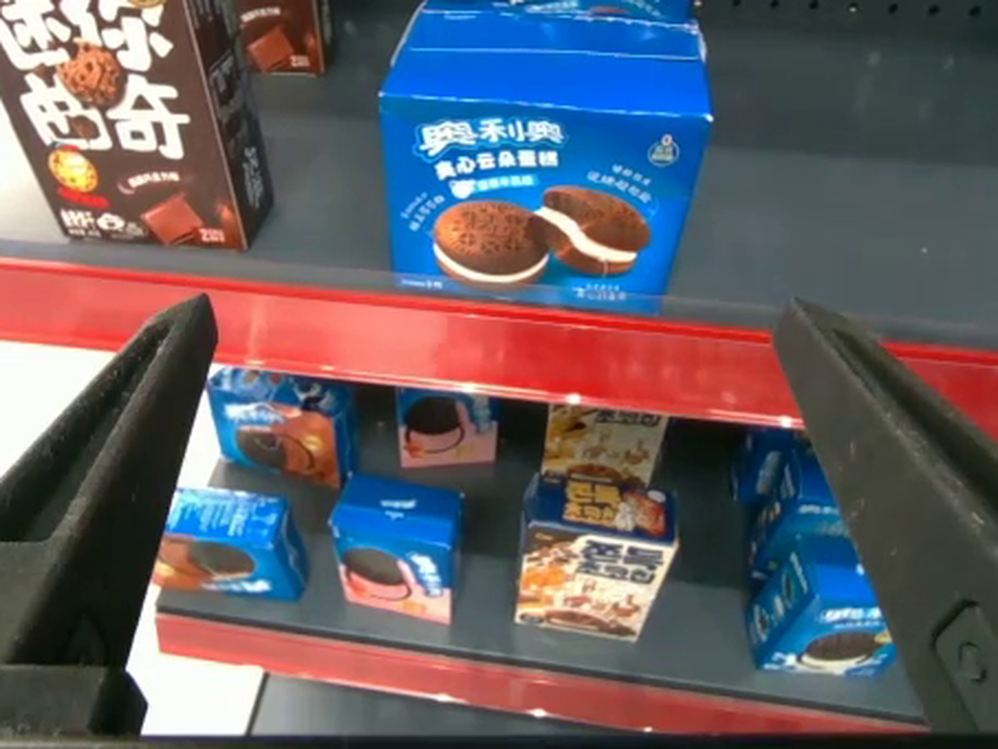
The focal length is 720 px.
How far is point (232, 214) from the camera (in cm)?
32.1
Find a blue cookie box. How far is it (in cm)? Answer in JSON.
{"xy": [510, 122], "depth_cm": 24.9}
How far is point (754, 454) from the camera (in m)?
0.66
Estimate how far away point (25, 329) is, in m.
0.36
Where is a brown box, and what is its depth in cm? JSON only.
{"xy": [102, 31], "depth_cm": 27.3}
